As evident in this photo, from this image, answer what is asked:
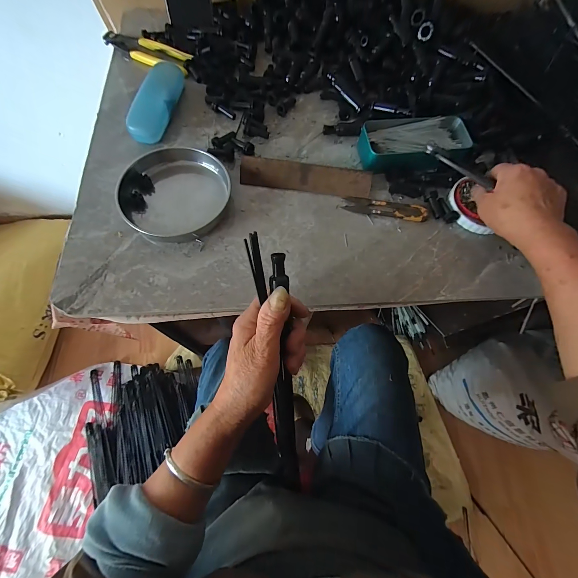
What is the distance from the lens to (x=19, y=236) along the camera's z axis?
3.313ft

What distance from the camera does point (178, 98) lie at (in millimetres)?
466

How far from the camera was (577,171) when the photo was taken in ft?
1.51

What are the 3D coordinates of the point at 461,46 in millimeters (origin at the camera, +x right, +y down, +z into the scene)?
(306, -431, 516)

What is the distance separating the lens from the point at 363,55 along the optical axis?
50.0cm

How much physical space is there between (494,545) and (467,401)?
45.6cm

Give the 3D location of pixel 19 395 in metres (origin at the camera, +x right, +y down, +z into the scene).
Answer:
(-0.889, 0.352, 0.958)

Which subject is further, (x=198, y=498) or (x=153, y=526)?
(x=198, y=498)

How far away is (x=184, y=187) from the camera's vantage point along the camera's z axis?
16.52 inches

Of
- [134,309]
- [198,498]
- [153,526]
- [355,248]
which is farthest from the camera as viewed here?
[355,248]

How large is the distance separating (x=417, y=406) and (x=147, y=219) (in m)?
1.08

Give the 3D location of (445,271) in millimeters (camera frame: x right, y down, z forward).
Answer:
(204, -24, 380)

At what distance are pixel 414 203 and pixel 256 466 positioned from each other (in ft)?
1.51

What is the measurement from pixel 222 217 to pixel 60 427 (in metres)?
1.09

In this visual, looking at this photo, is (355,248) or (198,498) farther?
(355,248)

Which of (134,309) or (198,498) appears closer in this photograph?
(198,498)

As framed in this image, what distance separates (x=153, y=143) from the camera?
1.416 ft

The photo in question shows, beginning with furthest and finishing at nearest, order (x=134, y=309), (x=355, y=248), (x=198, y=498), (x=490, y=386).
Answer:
(x=490, y=386), (x=355, y=248), (x=134, y=309), (x=198, y=498)

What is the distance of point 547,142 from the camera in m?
0.46

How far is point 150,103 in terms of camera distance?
42.6 cm

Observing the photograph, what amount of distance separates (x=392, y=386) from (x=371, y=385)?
3.4 centimetres

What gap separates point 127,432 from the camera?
0.92 metres

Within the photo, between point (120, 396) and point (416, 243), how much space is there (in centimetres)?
106.1
